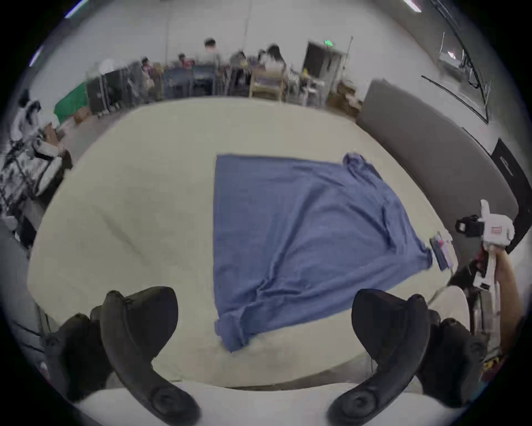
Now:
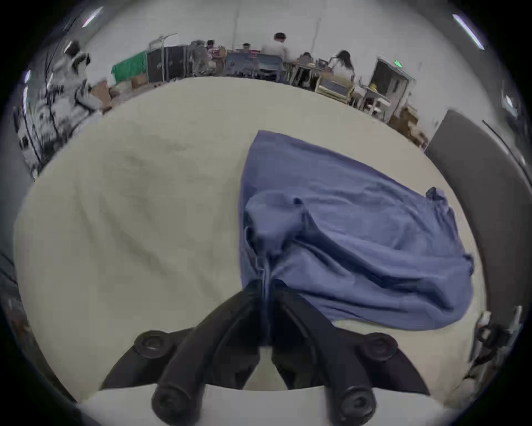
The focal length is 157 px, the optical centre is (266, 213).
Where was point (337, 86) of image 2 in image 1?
[270, 81]
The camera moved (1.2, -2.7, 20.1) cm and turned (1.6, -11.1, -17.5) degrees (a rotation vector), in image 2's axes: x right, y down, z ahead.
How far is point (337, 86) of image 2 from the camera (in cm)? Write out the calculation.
Match in image 1: (270, 81)
Lens distortion: too large to triangulate
Depth ≈ 171.3 cm
